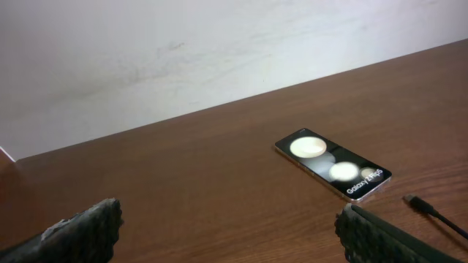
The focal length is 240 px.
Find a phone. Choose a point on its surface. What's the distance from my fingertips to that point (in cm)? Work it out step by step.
Where the fingertips would meet: at (232, 215), depth ≈ 9.5 cm
Phone: at (352, 175), depth ≈ 31.1 cm
Ahead = object depth − fingertip depth = 31.1 − 9.5 = 21.6 cm
Right of the fingertips ≈ 15.6 cm
Down from the fingertips ≈ 2.4 cm
Distance = √(ahead² + right² + down²) = √(21.6² + 15.6² + 2.4²) = 26.8 cm
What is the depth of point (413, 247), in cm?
6.3
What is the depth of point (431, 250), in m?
0.061
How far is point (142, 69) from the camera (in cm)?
56.4
